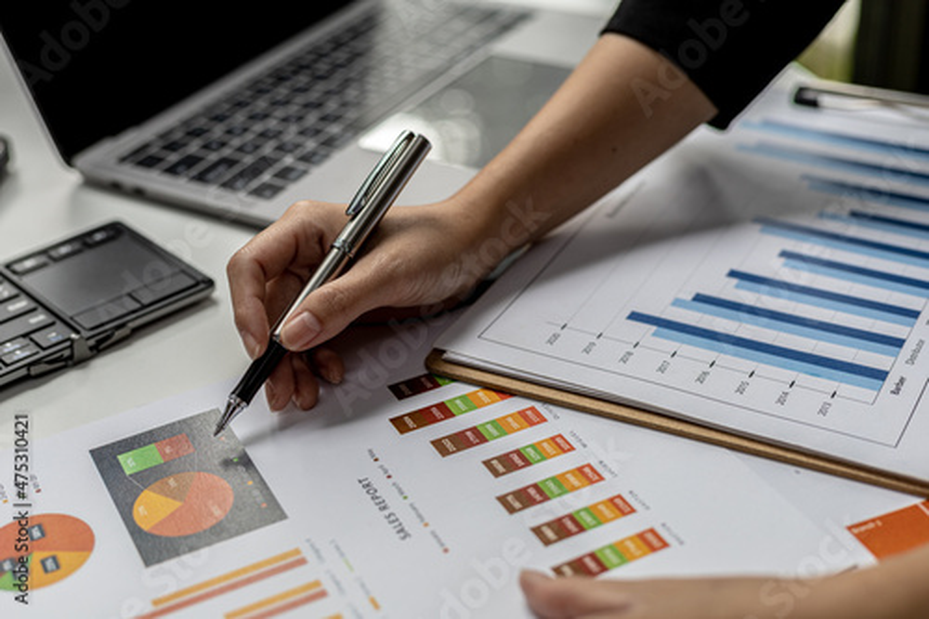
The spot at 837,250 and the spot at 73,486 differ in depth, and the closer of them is the spot at 73,486.
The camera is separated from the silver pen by 54.3cm.
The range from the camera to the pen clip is 55.1cm.
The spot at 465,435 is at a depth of 51.1cm.
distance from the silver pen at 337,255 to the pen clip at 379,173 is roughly 3.4cm
